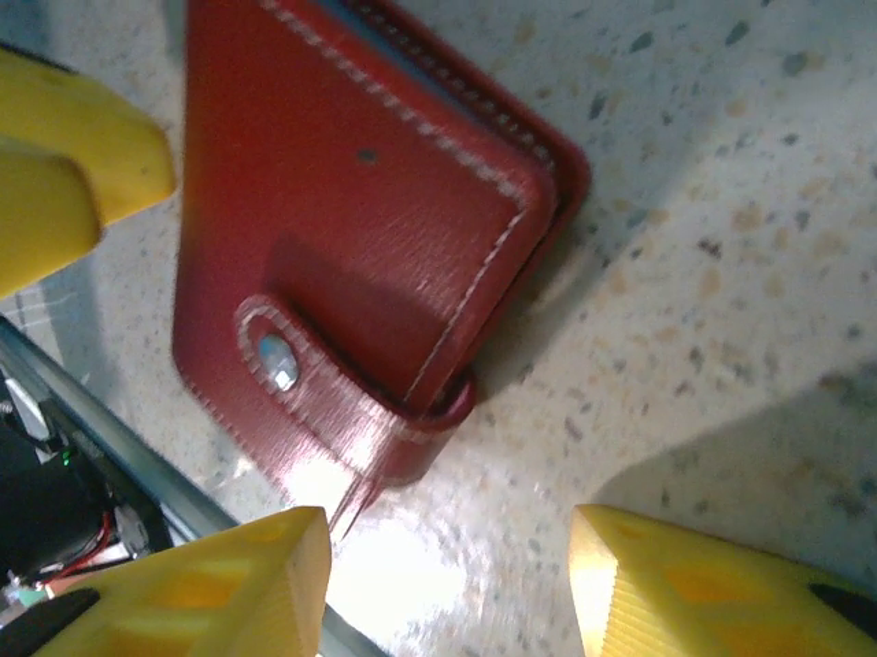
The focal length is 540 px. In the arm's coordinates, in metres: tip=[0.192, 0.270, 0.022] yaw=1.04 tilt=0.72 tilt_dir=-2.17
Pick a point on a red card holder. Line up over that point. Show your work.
Red card holder: pixel (376, 195)
Going straight down, the gripper lands at: (499, 489)
Gap right in the image ≈ -0.009 m
Gap up in the image ≈ 0.057 m
Image right, in the arm's axes = (cos(yaw), sin(yaw)) = (cos(1.04), sin(1.04)) = (0.506, 0.862)
Image up, in the arm's axes = (-sin(yaw), cos(yaw)) = (-0.862, 0.506)
Move = gap right × image right + gap up × image up = -0.009 × (0.506, 0.862) + 0.057 × (-0.862, 0.506) = (-0.054, 0.021) m
Target = tip + move = (0.192, 0.270) + (-0.054, 0.021) = (0.138, 0.291) m
Distance to move = √((-0.054)² + 0.021²) = 0.058 m
Lined up to begin with (within 0.02 m)? 0.058 ≥ 0.02, so no
